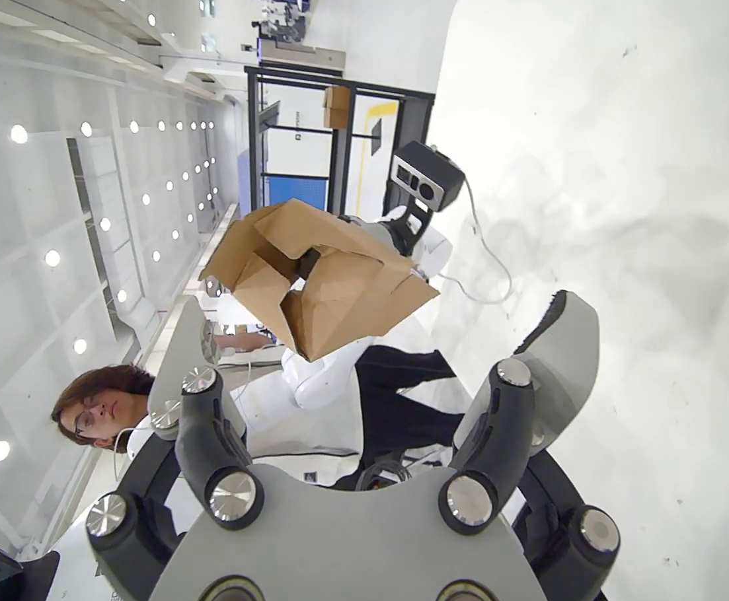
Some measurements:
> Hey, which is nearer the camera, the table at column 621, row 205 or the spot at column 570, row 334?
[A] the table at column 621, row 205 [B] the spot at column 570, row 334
B
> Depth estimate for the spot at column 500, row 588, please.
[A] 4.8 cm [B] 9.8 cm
A
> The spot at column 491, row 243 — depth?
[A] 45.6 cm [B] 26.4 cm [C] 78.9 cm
A
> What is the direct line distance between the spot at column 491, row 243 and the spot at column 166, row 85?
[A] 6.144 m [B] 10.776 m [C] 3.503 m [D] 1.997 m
A
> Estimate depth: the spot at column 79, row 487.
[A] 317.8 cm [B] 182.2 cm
A
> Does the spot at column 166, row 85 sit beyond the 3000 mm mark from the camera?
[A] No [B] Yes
B
